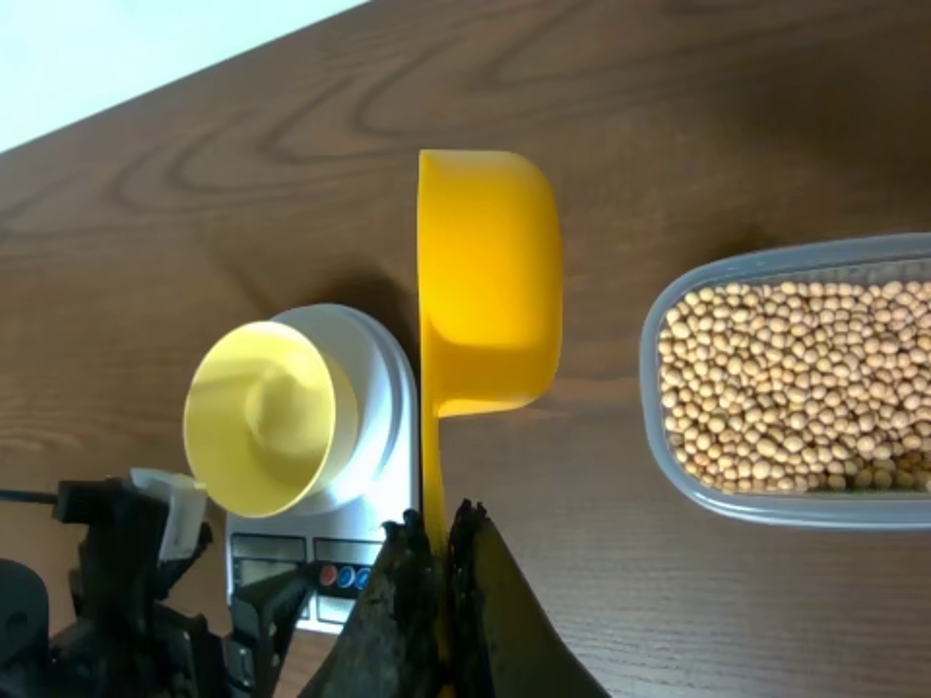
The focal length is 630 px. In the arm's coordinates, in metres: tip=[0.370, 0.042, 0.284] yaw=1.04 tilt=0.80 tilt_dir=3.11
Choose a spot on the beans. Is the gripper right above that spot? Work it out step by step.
Beans: at (836, 379)
Spot straight below the gripper: (656, 529)
Gap right in the image ≈ 0.090 m
Gap up in the image ≈ 0.069 m
Image right, in the arm's axes = (cos(yaw), sin(yaw)) = (cos(1.04), sin(1.04)) = (0.506, 0.862)
Image up, in the arm's axes = (-sin(yaw), cos(yaw)) = (-0.862, 0.506)
Move = gap right × image right + gap up × image up = 0.090 × (0.506, 0.862) + 0.069 × (-0.862, 0.506) = (-0.014, 0.112) m
New position = tip + move = (0.370, 0.042) + (-0.014, 0.112) = (0.356, 0.154) m
Distance to move = √((-0.014)² + 0.112²) = 0.113 m
Lined up (within 0.02 m)? 0.113 ≥ 0.02, so no
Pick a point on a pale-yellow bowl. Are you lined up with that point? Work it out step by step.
Pale-yellow bowl: at (260, 419)
Spot straight below the gripper: (656, 529)
Gap right in the image ≈ -0.245 m
Gap up in the image ≈ 0.068 m
Image right, in the arm's axes = (cos(yaw), sin(yaw)) = (cos(1.04), sin(1.04)) = (0.506, 0.862)
Image up, in the arm's axes = (-sin(yaw), cos(yaw)) = (-0.862, 0.506)
Move = gap right × image right + gap up × image up = -0.245 × (0.506, 0.862) + 0.068 × (-0.862, 0.506) = (-0.183, -0.177) m
New position = tip + move = (0.370, 0.042) + (-0.183, -0.177) = (0.187, -0.135) m
Distance to move = √((-0.183)² + (-0.177)²) = 0.255 m
Lined up (within 0.02 m)? 0.255 ≥ 0.02, so no
